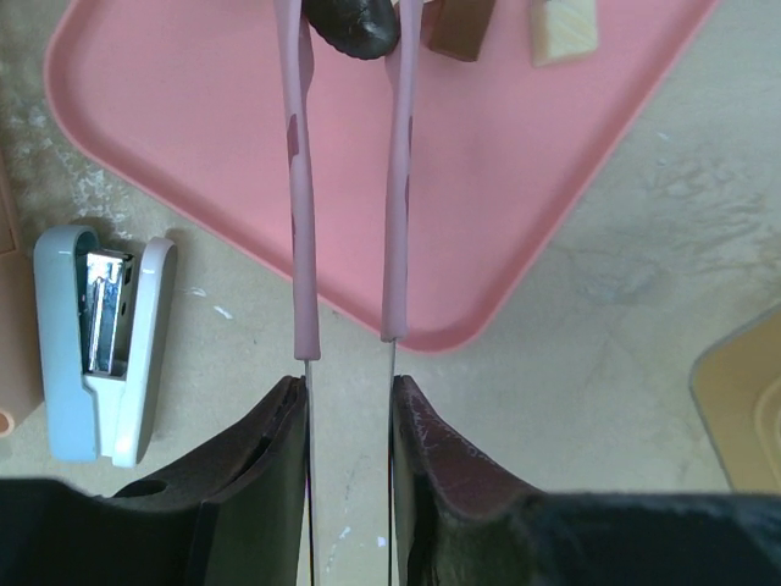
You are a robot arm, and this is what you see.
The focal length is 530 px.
How much do the fingers need to go left or right to get in line with the pale blue stapler at (104, 342)? left 108 mm
How much do the fingers need to go left or right to get in line with the tray at (195, 110)? left 70 mm
How far should the end effector advance along its axis to be level with the tray at (195, 110)? 128 mm
Ignoring left-right and up-down, how far ahead of the fingers along the tool axis is the pale blue stapler at (104, 342)? 53 mm
